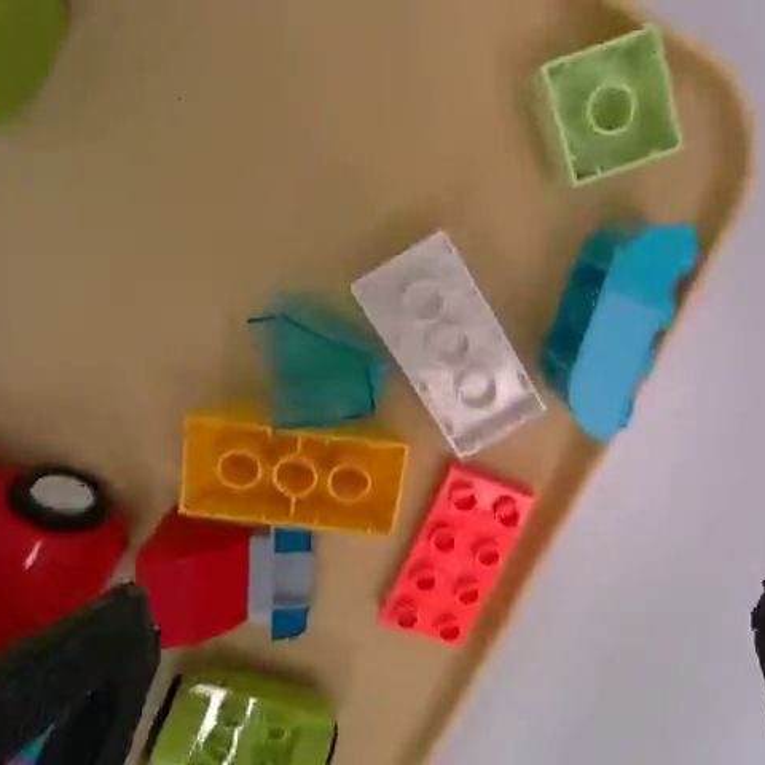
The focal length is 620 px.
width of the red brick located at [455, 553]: 0.03 m
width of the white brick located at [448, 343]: 0.03 m
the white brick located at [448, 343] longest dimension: 0.06 m
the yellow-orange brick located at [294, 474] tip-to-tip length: 0.07 m
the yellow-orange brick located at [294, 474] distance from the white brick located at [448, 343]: 0.06 m
